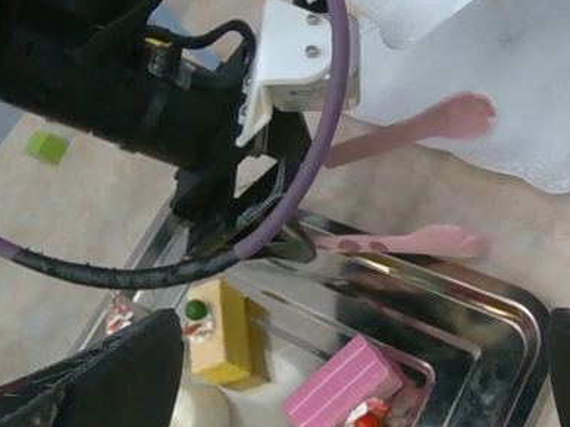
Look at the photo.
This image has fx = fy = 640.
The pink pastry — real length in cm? 6.7
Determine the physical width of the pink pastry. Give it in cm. 3.4
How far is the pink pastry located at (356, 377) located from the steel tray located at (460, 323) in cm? 7.2
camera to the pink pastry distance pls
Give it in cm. 37.3
